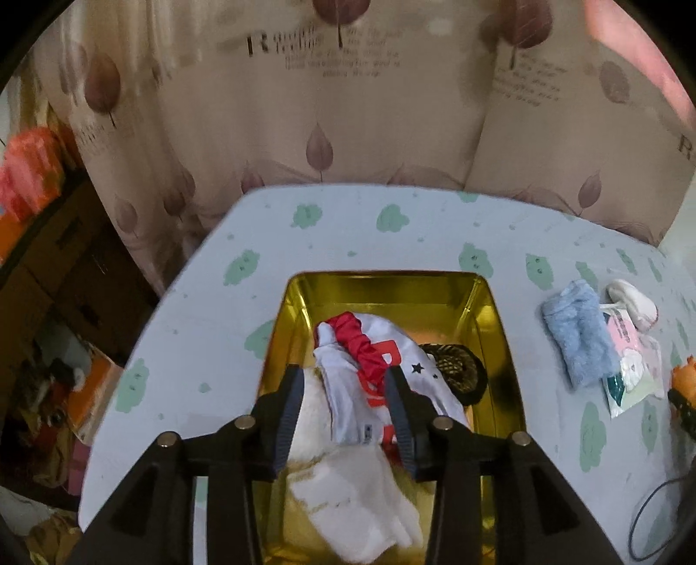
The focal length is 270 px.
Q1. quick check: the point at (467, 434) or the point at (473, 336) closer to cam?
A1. Pretty sure it's the point at (467, 434).

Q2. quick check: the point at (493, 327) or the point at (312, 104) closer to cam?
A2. Pretty sure it's the point at (493, 327).

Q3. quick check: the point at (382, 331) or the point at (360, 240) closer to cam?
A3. Pretty sure it's the point at (382, 331).

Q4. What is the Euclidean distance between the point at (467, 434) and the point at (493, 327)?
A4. Just about 146 mm.

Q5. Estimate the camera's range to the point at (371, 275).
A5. Roughly 229 mm.

